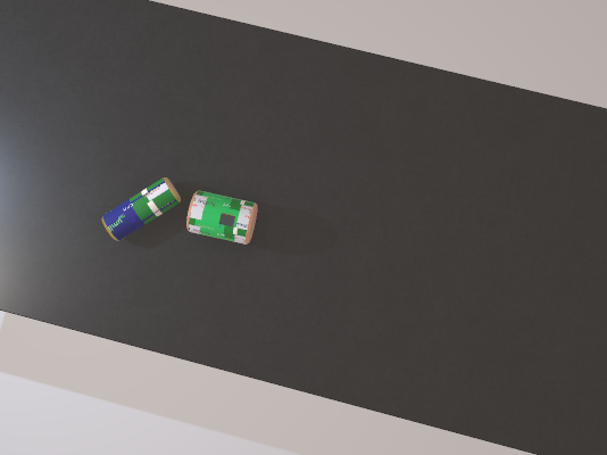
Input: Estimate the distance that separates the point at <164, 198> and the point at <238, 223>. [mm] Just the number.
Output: 141
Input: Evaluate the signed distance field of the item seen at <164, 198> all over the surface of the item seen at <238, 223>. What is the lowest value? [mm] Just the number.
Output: 27
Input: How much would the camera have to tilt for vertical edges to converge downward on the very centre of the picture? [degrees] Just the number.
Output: 5
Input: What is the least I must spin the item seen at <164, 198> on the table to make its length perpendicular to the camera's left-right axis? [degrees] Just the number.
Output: 62
